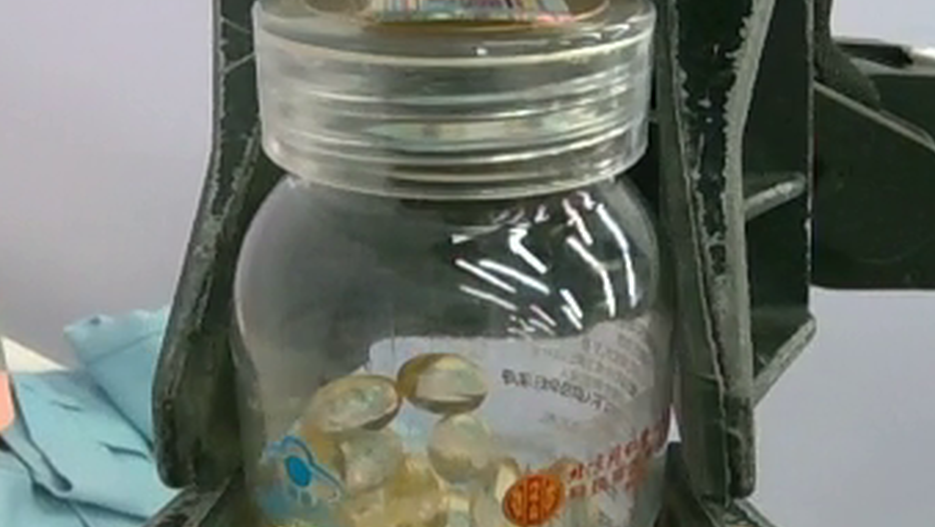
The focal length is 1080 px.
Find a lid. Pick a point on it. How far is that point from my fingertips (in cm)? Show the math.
Where the fingertips would meet: at (460, 468), depth ≈ 14.9 cm
Lid: at (409, 81), depth ≈ 9.3 cm
Forward = object depth − fingertip depth = 9.3 − 14.9 = -5.6 cm
Right of the fingertips ≈ -0.3 cm
Down from the fingertips ≈ -4.1 cm
Distance = √(forward² + right² + down²) = √((-5.6)² + (-0.3)² + (-4.1)²) = 6.9 cm
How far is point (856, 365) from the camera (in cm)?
68.0
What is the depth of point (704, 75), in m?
0.13
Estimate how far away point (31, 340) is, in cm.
84.4
